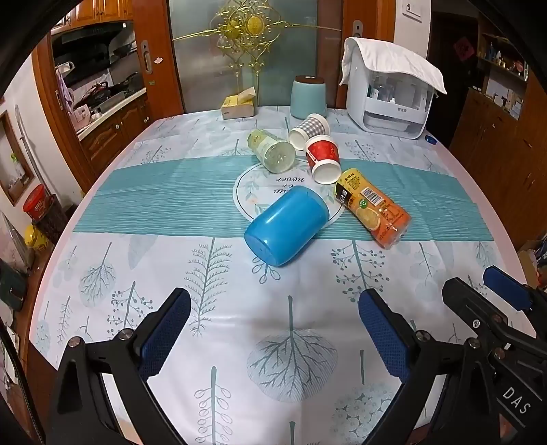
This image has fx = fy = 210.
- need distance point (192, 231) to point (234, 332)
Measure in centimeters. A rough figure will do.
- 17 cm
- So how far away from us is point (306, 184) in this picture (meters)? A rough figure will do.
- 0.38 m
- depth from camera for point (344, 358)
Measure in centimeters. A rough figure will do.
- 20 cm
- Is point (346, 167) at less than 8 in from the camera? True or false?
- false
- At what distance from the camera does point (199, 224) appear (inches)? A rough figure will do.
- 13 in
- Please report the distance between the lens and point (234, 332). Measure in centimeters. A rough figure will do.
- 22 cm
